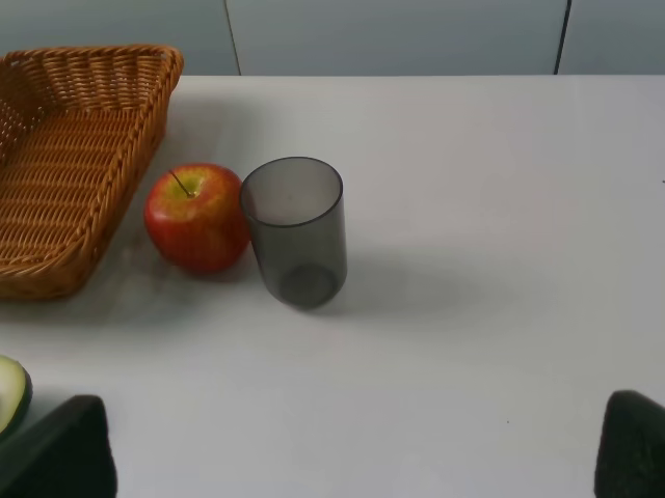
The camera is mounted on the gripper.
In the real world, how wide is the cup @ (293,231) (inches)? 2.4 inches
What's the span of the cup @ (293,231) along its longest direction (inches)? 4.3 inches
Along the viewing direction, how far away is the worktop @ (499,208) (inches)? 20.2 inches
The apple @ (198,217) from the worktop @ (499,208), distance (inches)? 9.5 inches
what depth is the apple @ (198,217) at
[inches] 17.4 inches
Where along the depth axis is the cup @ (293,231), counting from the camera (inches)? 15.2 inches
